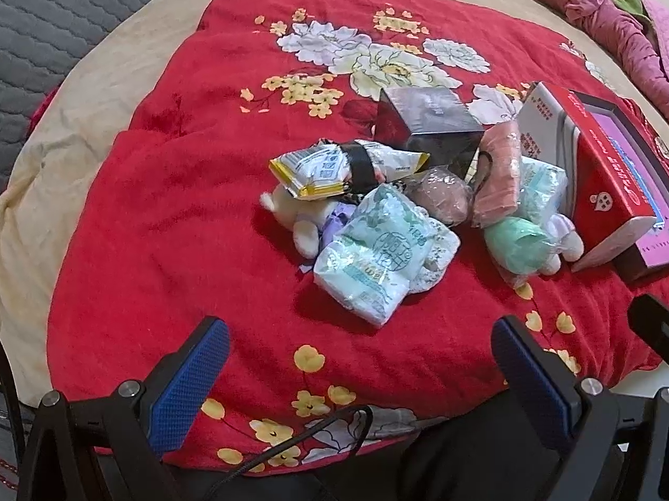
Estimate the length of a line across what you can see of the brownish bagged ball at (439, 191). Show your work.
Physical size ≈ 5.3 cm
Opposite edges: (416, 173), (468, 215)
Size in pixels = sqrt((468 - 416)^2 + (215 - 173)^2) = 67 px
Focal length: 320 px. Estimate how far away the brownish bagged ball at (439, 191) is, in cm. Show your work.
Depth = focal length * physical size / size in pixels = 320 * 5.3 / 67 = 25.3 cm
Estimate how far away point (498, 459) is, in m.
0.180
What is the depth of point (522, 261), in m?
0.216
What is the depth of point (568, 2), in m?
0.778
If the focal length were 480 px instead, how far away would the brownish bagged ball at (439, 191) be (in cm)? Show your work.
Depth = focal length * physical size / size in pixels = 480 * 5.3 / 67 = 38.0 cm
